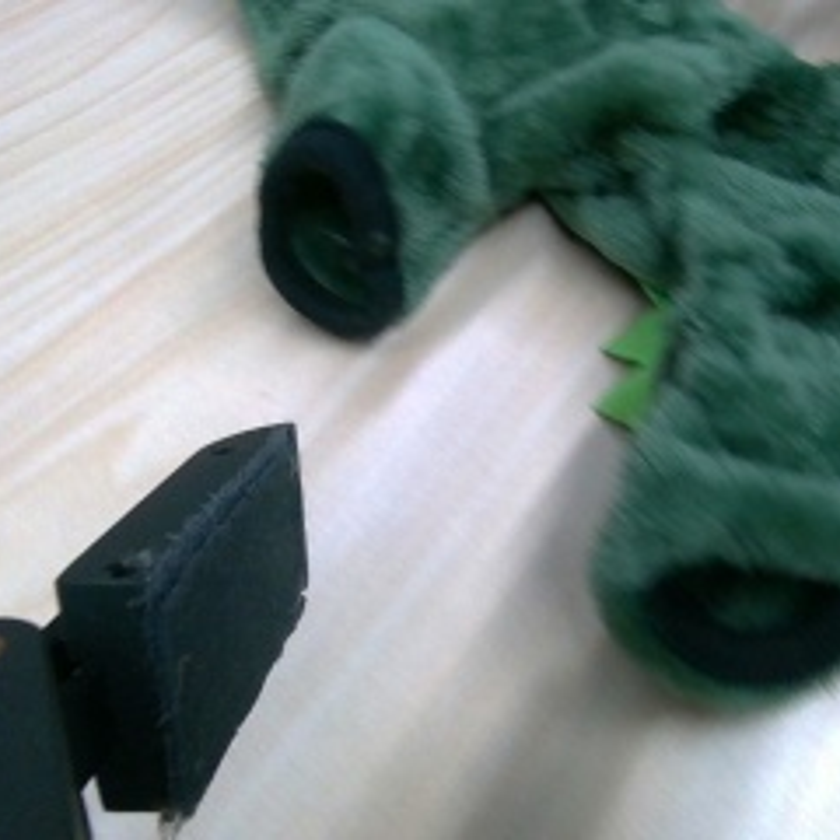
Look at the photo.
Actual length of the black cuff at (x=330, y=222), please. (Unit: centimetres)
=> I'd put the black cuff at (x=330, y=222) at 5 cm.
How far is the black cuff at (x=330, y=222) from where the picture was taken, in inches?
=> Depth: 7 in.
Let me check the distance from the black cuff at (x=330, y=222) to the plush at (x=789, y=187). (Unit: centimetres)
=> Roughly 11 cm.
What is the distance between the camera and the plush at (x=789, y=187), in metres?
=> Roughly 0.18 m.
